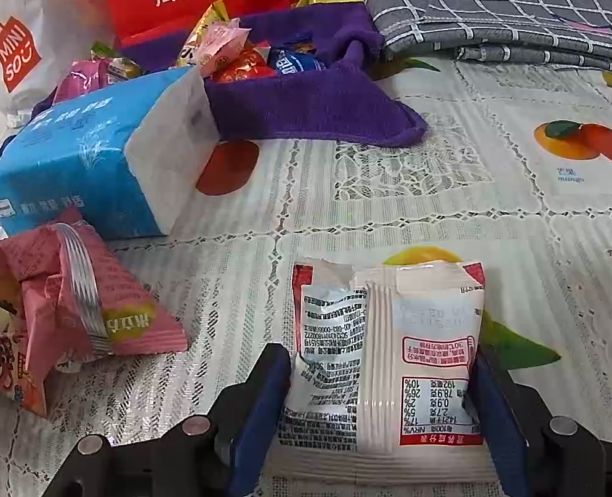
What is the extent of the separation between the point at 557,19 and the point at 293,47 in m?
0.270

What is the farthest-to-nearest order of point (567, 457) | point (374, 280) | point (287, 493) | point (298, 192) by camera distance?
1. point (298, 192)
2. point (374, 280)
3. point (287, 493)
4. point (567, 457)

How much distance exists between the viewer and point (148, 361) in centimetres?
13.8

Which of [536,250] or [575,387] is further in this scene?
[536,250]

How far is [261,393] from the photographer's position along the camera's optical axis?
0.092m

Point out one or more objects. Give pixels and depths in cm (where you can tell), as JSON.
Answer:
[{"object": "pink snack pack", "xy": [77, 293], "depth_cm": 12.3}, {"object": "white shopping bag", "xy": [12, 16]}, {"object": "purple towel", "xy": [311, 102], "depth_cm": 20.8}, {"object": "blue tissue pack", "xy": [83, 163], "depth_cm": 15.9}, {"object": "white snack packet", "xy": [391, 360], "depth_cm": 10.1}]

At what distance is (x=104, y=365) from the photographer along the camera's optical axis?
0.457 ft

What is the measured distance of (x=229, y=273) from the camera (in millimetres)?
163

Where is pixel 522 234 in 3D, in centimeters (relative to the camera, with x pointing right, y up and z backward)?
(9.3, 0.6, -14.5)

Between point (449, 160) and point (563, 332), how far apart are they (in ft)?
0.358

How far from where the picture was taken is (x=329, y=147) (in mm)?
211

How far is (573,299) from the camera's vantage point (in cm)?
11.9

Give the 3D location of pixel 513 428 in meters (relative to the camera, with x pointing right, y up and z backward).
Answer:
(0.044, -0.040, -0.067)

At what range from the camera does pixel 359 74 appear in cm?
19.8

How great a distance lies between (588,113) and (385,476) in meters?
0.267

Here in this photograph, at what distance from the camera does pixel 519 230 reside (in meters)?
0.147

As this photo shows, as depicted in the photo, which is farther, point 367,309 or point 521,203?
point 521,203

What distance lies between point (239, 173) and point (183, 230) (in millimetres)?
47
